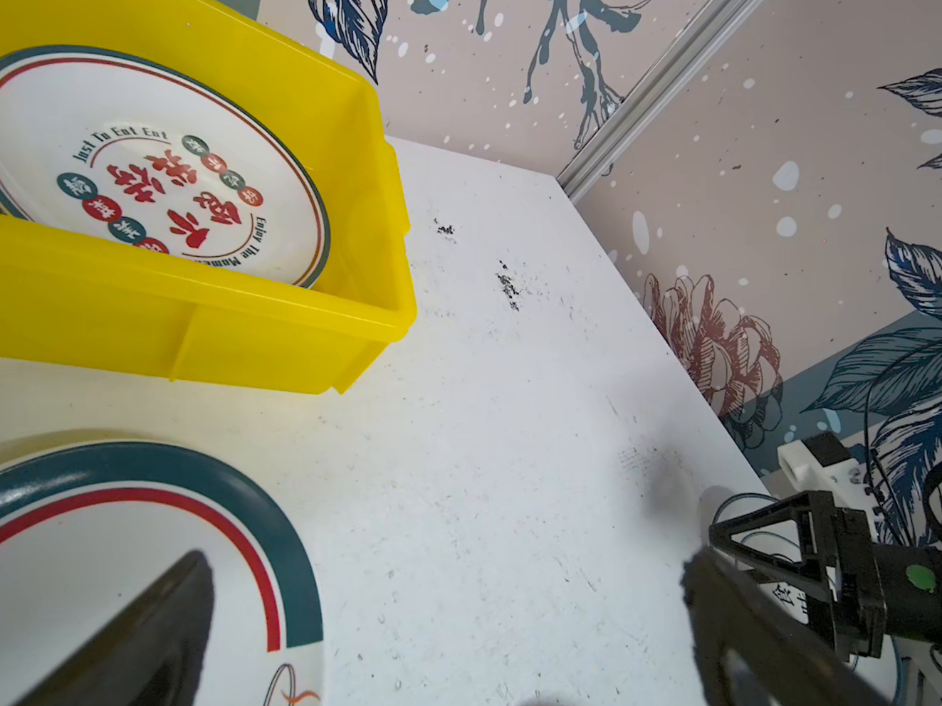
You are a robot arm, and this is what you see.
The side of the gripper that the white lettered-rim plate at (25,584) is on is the left.
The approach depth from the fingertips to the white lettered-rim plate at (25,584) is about 6.3 centimetres.
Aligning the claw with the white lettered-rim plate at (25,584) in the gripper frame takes 16.5 centimetres left and 9.2 centimetres down.
